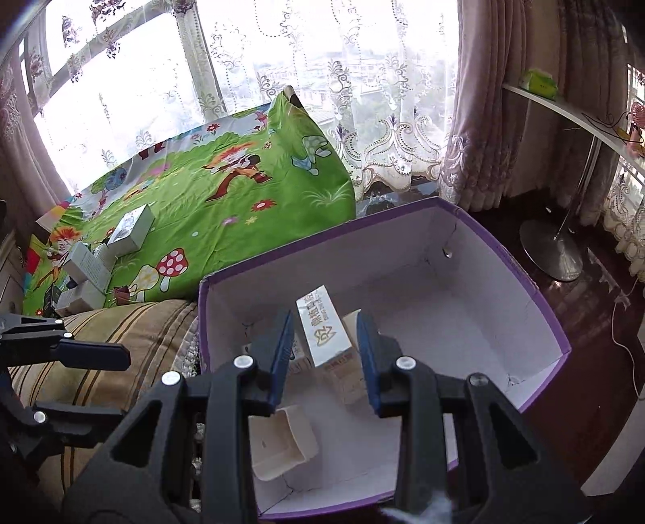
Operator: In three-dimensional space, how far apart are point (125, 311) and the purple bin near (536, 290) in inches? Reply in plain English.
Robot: Taking depth into account, point (125, 311) and the purple bin near (536, 290) are 15.9 in apart.
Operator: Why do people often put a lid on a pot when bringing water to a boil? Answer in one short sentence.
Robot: A lid traps heat, so the water boils sooner.
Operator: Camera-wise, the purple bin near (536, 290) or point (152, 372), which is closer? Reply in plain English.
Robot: Comparing how far the purple bin near (536, 290) and point (152, 372) are from the camera, the nearer is point (152, 372).
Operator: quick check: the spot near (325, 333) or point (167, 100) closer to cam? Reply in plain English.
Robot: Between point (167, 100) and the spot near (325, 333), the nearer to the camera turns out to be the spot near (325, 333).
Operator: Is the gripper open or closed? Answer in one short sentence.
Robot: The gripper is open.
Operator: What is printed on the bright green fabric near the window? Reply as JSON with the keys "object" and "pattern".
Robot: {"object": "green fabric", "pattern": "cartoon figures and mushrooms"}
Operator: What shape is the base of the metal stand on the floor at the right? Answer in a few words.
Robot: Round and flat
